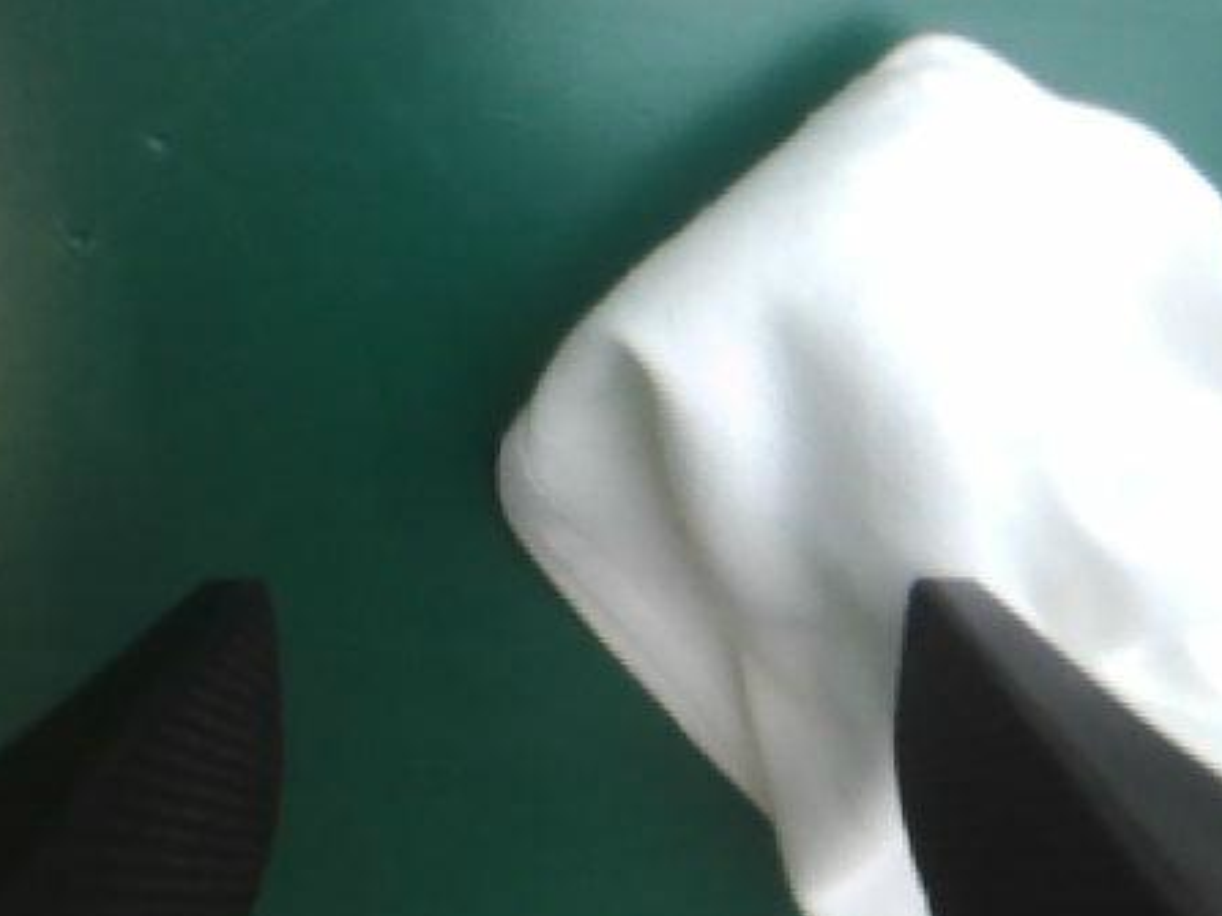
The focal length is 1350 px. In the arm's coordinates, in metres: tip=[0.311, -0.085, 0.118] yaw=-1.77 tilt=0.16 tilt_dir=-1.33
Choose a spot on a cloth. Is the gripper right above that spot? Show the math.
Cloth: pixel (1204, 531)
Spot straight below the gripper: (556, 512)
Offset right in the picture ≈ 0.075 m
Offset up in the picture ≈ -0.007 m
Picture right, in the arm's axes = (cos(yaw), sin(yaw)) = (cos(-1.77), sin(-1.77)) = (-0.198, -0.980)
Picture up, in the arm's axes = (-sin(yaw), cos(yaw)) = (0.980, -0.198)
Move = offset right × picture right + offset up × picture up = 0.075 × (-0.198, -0.980) + (-0.007) × (0.980, -0.198) = (-0.022, -0.072) m
Target = tip + move = (0.311, -0.085) + (-0.022, -0.072) = (0.289, -0.157) m
Distance to move = √((-0.022)² + (-0.072)²) = 0.075 m
Lined up (within 0.02 m)? 0.075 ≥ 0.02, so no
